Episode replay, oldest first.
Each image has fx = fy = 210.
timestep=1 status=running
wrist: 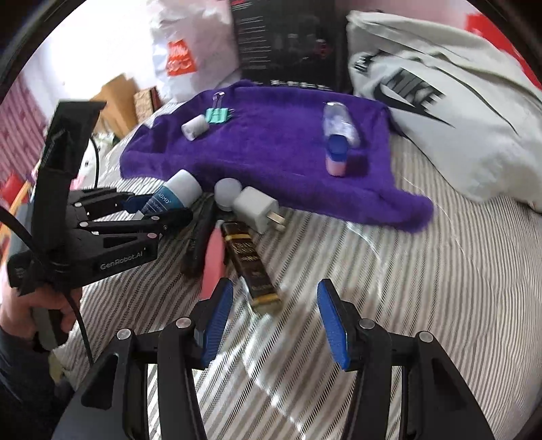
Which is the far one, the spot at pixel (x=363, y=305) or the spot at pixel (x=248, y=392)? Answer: The spot at pixel (x=363, y=305) is more distant.
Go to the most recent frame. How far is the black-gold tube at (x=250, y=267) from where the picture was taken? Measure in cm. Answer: Its depth is about 14.7 centimeters.
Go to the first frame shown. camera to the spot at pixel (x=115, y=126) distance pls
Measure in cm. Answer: It's about 75.4 centimeters away.
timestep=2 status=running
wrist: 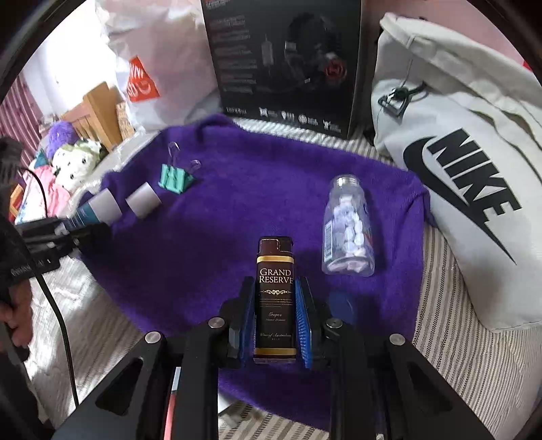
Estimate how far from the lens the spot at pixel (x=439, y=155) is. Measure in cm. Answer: Roughly 12.7 centimeters.
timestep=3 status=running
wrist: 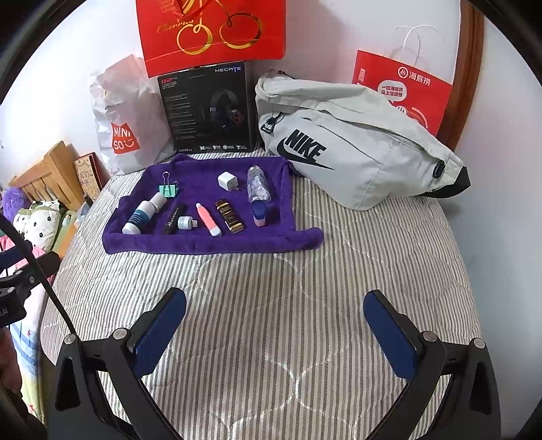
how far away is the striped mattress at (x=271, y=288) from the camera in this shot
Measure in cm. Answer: It's roughly 28.4 centimeters from the lens.
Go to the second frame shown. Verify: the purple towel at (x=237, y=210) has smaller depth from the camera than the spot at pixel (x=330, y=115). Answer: yes
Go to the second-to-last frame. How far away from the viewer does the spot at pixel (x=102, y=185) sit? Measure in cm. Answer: About 18.9 centimeters from the camera.
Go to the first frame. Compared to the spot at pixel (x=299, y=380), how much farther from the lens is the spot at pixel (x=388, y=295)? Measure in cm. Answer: Around 2.5 centimeters deeper.
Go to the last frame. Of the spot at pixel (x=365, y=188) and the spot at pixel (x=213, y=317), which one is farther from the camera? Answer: I think the spot at pixel (x=365, y=188).
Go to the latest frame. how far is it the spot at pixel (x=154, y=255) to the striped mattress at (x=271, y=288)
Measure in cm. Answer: Estimated: 20.6 centimeters.
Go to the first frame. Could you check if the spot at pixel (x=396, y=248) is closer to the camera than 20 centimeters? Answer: yes
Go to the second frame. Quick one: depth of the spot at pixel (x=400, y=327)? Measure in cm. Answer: 10.0 centimeters or so.
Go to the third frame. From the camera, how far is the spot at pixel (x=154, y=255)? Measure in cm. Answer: That's 31.3 centimeters.
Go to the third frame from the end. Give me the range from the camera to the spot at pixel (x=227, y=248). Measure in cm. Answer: Roughly 15.9 centimeters.
